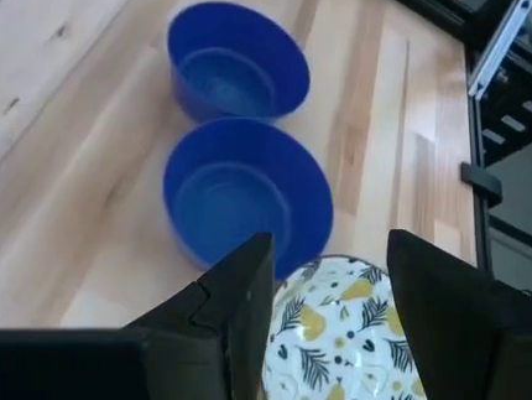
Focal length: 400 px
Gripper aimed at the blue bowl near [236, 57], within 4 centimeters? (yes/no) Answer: no
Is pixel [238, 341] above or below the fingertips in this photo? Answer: Pixel [238, 341] appears below the fingertips in the photo.
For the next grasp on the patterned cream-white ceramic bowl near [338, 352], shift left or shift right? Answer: Hmm, right.
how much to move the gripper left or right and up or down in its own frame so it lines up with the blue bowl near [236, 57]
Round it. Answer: It's 7 centimeters left and 4 centimeters up in the gripper's frame.
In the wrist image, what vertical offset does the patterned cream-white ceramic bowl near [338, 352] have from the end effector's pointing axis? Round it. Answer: I'd say 16 centimeters down.
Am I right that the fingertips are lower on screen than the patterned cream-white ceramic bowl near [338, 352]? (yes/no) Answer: No.
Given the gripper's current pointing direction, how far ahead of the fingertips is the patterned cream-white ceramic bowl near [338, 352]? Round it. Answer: 13 centimeters along the approach axis.
